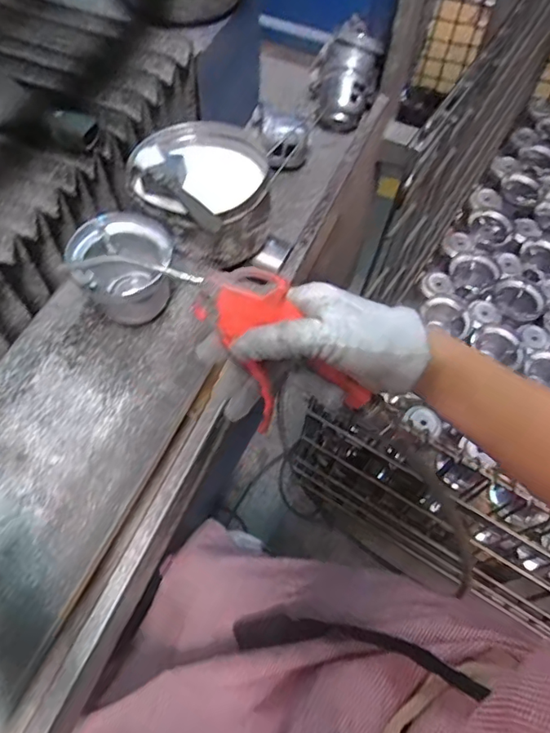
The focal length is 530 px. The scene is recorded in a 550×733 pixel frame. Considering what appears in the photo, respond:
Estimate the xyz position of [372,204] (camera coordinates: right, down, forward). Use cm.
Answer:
(19.5, -32.4, 105.0)

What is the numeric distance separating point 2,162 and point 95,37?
20.8cm

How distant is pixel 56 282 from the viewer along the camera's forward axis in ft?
1.758

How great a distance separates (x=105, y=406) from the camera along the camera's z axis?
487 mm

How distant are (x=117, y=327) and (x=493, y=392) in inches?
13.98

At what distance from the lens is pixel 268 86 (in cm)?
85.5

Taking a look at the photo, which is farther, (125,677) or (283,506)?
(283,506)

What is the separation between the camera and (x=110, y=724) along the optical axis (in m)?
0.521

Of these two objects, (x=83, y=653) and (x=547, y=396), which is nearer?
(x=547, y=396)

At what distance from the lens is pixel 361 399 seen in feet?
1.178

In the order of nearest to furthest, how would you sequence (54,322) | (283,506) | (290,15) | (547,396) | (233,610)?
1. (547,396)
2. (54,322)
3. (233,610)
4. (290,15)
5. (283,506)

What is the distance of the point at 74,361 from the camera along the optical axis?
50.8 centimetres

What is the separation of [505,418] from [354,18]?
0.730m

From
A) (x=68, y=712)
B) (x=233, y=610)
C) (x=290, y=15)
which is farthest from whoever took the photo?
(x=290, y=15)

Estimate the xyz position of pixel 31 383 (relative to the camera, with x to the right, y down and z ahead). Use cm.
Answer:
(-22.9, 1.6, 49.5)

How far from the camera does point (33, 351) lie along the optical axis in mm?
513

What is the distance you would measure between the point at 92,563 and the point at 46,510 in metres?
0.059

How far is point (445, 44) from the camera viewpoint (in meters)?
1.325

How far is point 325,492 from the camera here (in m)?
1.010

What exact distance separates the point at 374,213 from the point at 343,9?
35.7cm

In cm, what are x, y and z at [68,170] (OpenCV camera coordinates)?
(-20.4, -19.3, 51.8)

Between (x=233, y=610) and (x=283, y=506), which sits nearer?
(x=233, y=610)

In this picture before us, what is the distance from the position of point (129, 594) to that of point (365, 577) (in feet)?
0.829
